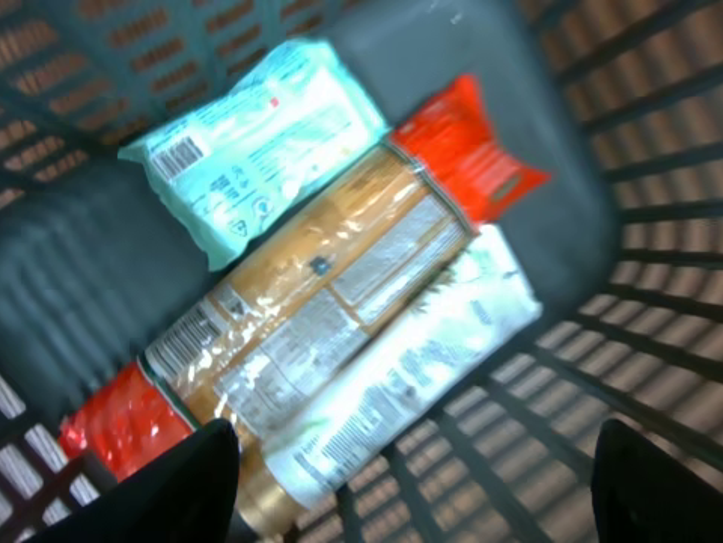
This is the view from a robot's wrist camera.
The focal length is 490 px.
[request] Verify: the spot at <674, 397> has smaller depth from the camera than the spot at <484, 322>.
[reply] yes
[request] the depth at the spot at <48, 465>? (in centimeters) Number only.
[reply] 25.8
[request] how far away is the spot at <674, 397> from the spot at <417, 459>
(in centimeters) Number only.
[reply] 13.9
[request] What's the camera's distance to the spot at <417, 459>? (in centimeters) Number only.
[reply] 27.7
